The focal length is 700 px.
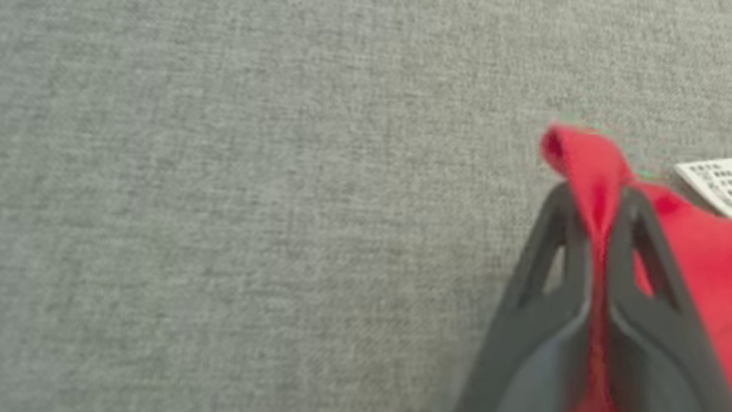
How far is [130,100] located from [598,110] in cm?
9.4

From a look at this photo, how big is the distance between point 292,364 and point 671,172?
8.7cm

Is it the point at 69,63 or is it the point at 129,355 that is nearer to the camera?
the point at 129,355

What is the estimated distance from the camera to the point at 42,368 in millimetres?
124

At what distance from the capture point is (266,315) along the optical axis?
0.420 ft

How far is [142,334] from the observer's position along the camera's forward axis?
0.415ft

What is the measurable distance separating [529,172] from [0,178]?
0.306 feet

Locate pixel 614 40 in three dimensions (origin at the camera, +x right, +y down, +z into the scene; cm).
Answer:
(6.0, -4.1, 16.4)

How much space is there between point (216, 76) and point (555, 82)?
7.1 cm

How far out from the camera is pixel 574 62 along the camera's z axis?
0.16 meters

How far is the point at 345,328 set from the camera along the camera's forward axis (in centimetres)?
12.7

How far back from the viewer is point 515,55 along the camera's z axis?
0.16 m

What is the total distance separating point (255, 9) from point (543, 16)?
0.214ft

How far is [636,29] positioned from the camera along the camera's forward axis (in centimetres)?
16.7

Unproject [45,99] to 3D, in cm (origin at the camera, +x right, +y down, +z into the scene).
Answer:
(-5.6, -2.0, 14.7)

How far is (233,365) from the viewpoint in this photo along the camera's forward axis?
12.4cm

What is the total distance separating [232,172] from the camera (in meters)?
0.14

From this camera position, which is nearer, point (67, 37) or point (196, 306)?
point (196, 306)

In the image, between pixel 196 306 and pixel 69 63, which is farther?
pixel 69 63

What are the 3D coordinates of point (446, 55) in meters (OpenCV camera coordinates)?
(0.018, -0.034, 0.157)

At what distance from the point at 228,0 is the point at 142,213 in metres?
0.05
